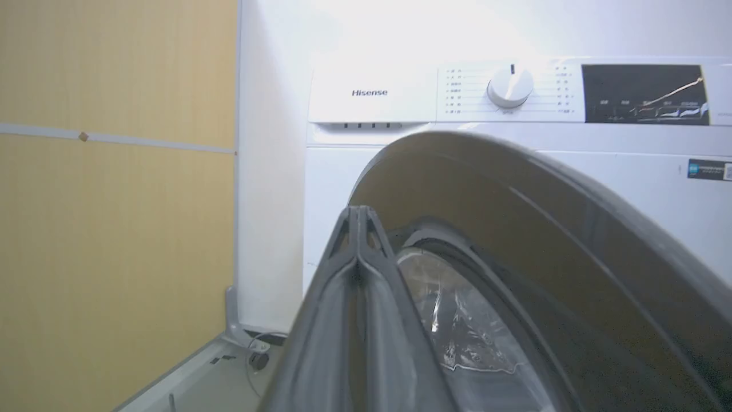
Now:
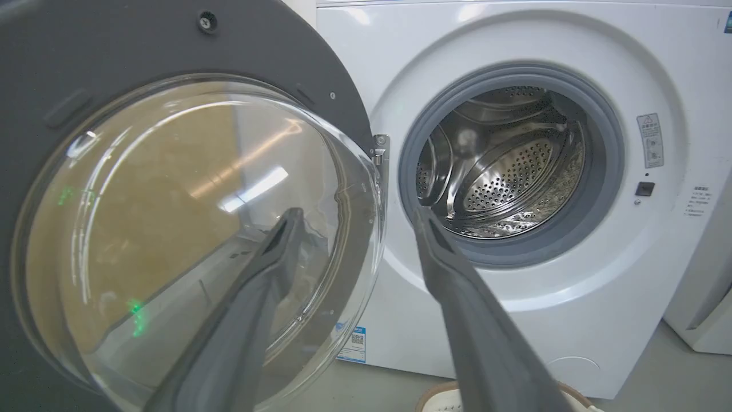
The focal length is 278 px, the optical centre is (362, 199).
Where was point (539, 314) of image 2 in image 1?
out of view
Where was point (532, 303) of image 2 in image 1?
out of view
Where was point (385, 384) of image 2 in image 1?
out of view
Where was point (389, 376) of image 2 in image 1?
out of view
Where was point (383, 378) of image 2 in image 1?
out of view
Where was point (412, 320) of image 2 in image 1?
out of view
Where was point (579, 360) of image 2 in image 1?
out of view
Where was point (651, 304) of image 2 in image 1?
out of view
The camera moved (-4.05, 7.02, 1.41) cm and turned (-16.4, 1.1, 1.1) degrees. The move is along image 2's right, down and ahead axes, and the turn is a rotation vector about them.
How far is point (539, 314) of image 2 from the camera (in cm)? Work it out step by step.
Same point in image 1: out of view, so can't triangulate
Estimated depth ~ 48.8 cm
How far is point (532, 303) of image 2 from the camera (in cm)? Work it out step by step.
Same point in image 1: out of view, so can't triangulate
Estimated depth ~ 49.2 cm
